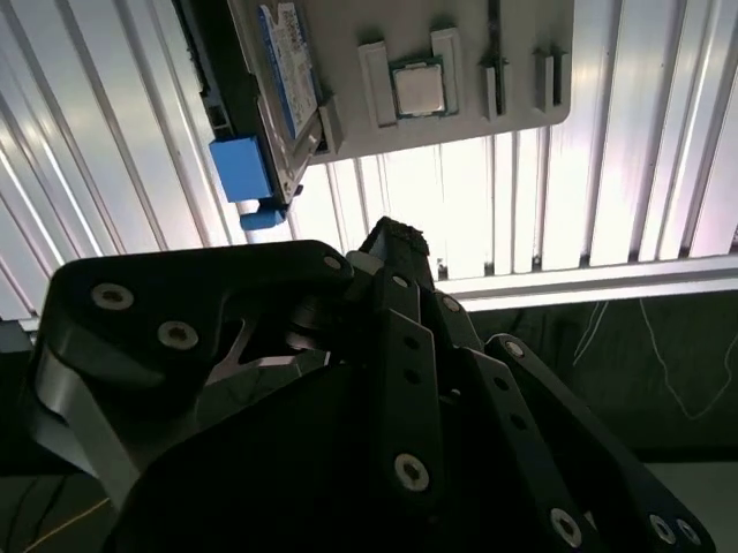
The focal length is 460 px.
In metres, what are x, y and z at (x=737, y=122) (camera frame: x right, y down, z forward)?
(0.264, -0.108, 0.322)

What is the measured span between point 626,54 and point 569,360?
1.35 meters

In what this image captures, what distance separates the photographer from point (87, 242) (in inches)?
15.83

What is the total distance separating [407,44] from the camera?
0.30 meters

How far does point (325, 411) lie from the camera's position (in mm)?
77

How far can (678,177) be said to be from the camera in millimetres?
344

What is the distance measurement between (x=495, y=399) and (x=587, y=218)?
0.33 meters

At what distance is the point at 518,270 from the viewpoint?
0.39 metres

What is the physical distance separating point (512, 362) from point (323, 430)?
59 millimetres

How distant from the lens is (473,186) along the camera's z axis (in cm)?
35.7

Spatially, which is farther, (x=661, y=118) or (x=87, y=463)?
(x=661, y=118)

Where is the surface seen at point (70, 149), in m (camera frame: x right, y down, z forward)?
(-0.234, -0.099, 0.357)

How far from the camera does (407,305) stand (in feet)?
0.37

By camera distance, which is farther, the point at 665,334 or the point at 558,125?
the point at 665,334

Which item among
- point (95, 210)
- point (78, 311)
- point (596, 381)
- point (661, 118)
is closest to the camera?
point (78, 311)

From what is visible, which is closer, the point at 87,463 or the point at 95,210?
the point at 87,463

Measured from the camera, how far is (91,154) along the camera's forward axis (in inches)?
14.13

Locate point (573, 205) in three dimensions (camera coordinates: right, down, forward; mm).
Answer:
(164, -55, 361)

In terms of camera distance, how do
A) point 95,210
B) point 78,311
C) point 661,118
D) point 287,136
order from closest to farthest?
point 78,311
point 287,136
point 661,118
point 95,210

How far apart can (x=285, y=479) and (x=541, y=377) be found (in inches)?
2.81

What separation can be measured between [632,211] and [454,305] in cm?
30.2

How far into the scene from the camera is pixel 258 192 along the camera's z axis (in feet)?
0.64

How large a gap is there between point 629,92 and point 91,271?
35.5cm
